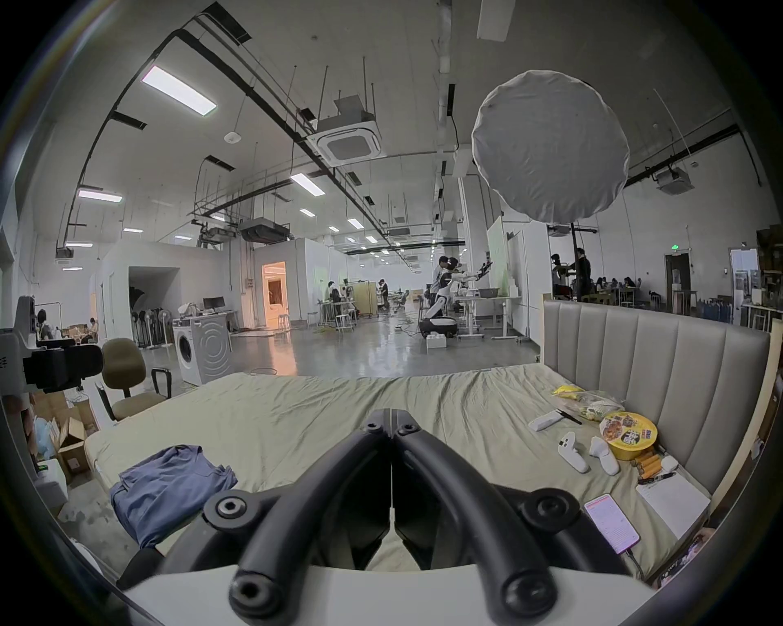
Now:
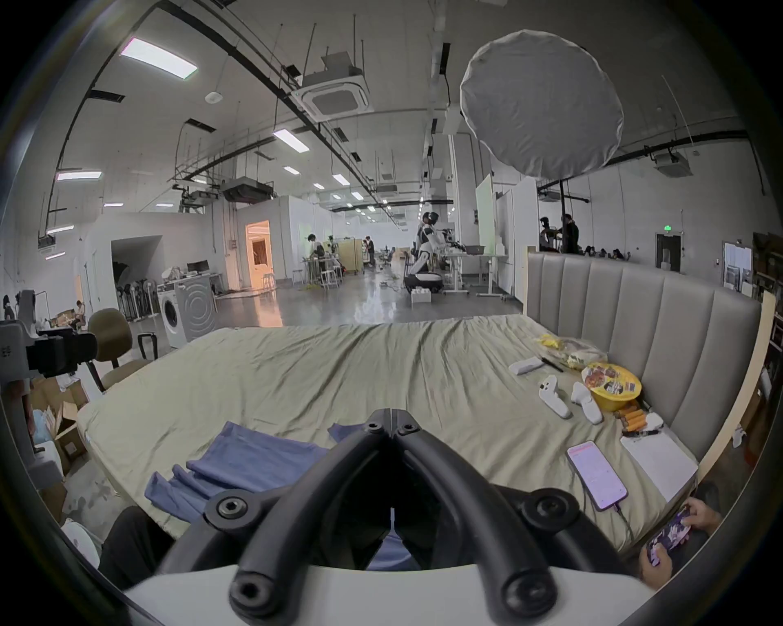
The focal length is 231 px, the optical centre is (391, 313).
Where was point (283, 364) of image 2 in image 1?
[302, 419]
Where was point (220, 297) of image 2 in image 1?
[234, 335]
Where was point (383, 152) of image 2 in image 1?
[395, 195]
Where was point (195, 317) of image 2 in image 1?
[210, 355]
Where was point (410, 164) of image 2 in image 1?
[422, 206]
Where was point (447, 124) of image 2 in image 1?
[456, 166]
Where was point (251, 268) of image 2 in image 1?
[266, 308]
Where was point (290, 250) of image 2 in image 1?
[305, 291]
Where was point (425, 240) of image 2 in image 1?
[443, 286]
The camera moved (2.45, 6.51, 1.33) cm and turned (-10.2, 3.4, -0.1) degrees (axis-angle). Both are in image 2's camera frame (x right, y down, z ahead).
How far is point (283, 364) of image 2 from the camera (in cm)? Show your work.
Same point in image 1: (302, 419)
Lens distortion: too large to triangulate
Depth ~ 78.9 cm
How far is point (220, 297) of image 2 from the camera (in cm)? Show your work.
Same point in image 1: (234, 335)
Lens distortion: too large to triangulate
Depth ~ 569.5 cm
